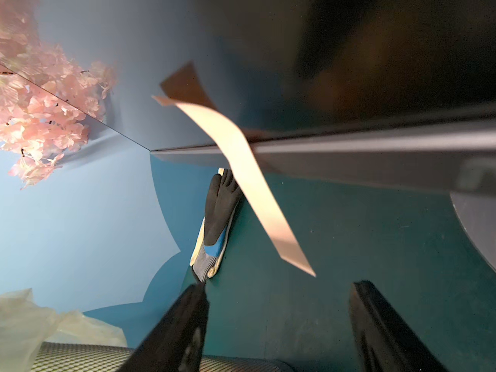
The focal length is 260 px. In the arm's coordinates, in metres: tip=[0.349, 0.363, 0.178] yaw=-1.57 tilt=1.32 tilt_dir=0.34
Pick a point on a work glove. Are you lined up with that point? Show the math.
Work glove: at (217, 223)
Spot straight below the gripper: (471, 337)
Error right in the image ≈ -0.366 m
Error up in the image ≈ 0.202 m
Image right, in the arm's axes = (cos(yaw), sin(yaw)) = (cos(-1.57), sin(-1.57)) = (0.001, -1.000)
Image up, in the arm's axes = (-sin(yaw), cos(yaw)) = (1.000, 0.001)
Move = error right × image right + error up × image up = -0.366 × (0.001, -1.000) + 0.202 × (1.000, 0.001) = (0.202, 0.366) m
Target = tip + move = (0.349, 0.363) + (0.202, 0.366) = (0.551, 0.729) m
Distance to move = √(0.202² + 0.366²) = 0.418 m
Lined up (within 0.02 m)? 0.418 ≥ 0.02, so no
